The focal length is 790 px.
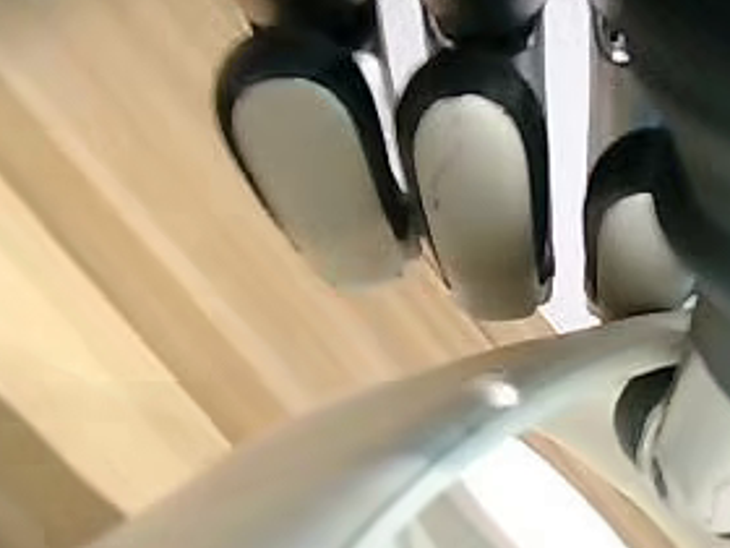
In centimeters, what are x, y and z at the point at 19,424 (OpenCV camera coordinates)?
(-5.0, 2.3, 13.3)

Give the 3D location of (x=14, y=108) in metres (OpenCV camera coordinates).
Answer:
(-0.059, -0.028, 0.164)

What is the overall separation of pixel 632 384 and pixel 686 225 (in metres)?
0.040

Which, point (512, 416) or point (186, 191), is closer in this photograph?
point (512, 416)

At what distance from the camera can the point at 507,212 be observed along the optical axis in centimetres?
9.1

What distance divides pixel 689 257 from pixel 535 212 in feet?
0.102

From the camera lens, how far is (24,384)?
5.42 inches

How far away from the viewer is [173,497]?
12.6 cm

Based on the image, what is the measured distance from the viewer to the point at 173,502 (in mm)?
123

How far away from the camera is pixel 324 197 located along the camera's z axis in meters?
0.094

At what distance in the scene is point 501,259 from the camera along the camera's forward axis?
9.7 centimetres

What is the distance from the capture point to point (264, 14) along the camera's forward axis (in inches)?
3.53

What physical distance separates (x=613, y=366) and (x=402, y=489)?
0.028m

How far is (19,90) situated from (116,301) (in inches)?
1.64

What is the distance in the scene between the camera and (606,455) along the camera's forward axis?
13.2 centimetres

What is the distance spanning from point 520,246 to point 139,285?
0.085m

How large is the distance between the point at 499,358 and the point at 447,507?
6.2 centimetres

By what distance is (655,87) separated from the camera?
5.9 centimetres

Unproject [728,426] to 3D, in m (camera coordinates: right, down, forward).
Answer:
(0.037, 0.015, 0.074)
